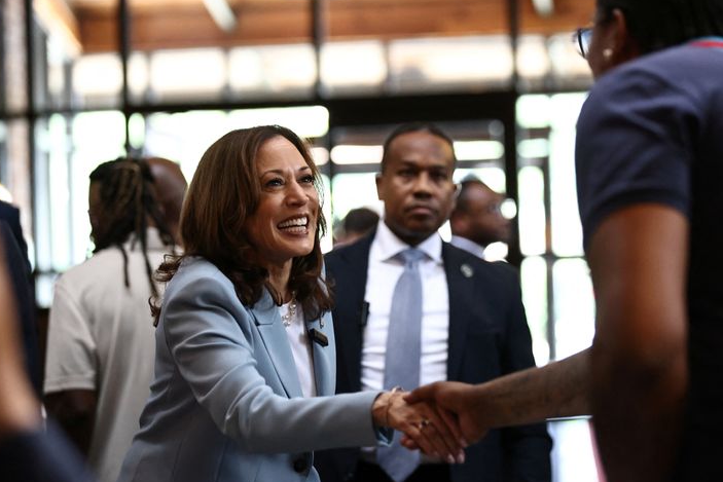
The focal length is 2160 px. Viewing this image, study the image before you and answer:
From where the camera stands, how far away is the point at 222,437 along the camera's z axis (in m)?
4.77

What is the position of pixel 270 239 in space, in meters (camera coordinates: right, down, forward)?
(-0.22, 0.00, 5.36)

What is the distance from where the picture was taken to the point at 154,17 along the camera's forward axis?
49.4ft

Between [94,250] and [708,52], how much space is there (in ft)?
17.4

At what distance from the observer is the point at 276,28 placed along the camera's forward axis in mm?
14794

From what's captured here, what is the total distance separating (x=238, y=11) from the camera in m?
14.9

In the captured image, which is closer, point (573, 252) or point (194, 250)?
point (194, 250)

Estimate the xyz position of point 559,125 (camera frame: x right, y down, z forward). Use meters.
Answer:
(1.32, -0.76, 14.32)

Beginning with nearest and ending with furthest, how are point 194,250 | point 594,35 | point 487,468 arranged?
point 594,35 → point 194,250 → point 487,468

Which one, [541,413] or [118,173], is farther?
[118,173]

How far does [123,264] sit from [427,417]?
121 inches

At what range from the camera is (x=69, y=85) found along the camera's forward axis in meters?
15.0

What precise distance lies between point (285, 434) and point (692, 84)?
6.17 feet

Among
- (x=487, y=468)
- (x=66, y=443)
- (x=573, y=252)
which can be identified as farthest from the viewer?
(x=573, y=252)

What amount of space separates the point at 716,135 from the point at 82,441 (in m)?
5.16

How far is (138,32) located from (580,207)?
12264mm

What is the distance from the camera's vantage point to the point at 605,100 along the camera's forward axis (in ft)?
9.57

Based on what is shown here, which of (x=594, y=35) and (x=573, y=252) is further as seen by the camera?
(x=573, y=252)

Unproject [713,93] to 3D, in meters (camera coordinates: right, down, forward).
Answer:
(0.48, -0.20, 2.92)

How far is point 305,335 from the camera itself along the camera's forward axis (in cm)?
543

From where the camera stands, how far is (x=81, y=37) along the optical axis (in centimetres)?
1510

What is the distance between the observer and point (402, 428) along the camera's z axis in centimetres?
473

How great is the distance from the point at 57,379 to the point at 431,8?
7.49 meters
